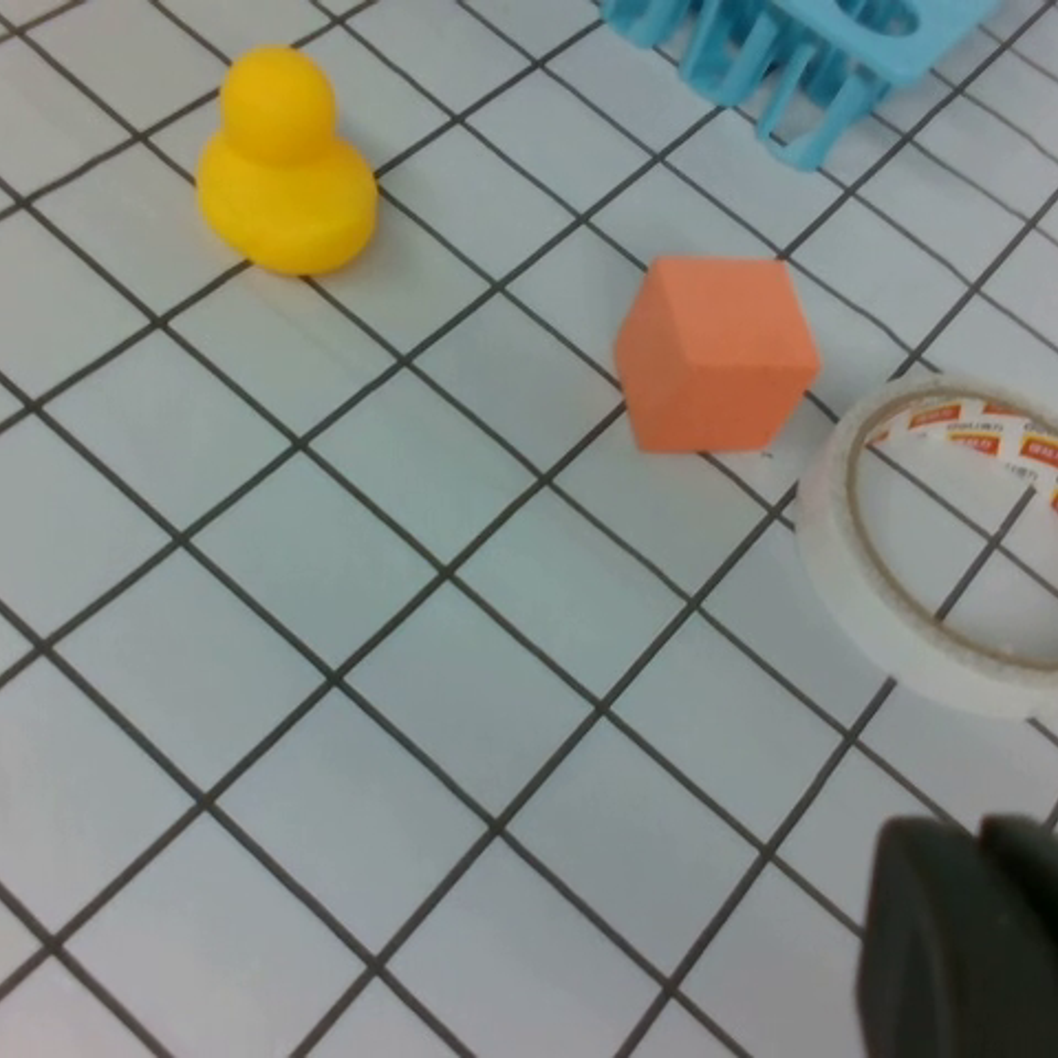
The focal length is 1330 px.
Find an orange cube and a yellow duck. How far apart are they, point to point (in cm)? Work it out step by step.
Orange cube: pixel (717, 358), depth ≈ 32.3 cm
Yellow duck: pixel (287, 192), depth ≈ 34.0 cm
Offset in the image plane ≈ 11.5 cm
Depth offset = 34.0 - 32.3 = 1.7 cm
Straight-line distance = √(offset in the image plane² + depth offset²) = √(11.5² + 1.7²) = 11.6 cm
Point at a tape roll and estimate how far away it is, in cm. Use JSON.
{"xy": [977, 677], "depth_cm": 32.2}
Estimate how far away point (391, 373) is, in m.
0.348
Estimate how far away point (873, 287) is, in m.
0.406
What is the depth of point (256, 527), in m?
0.316
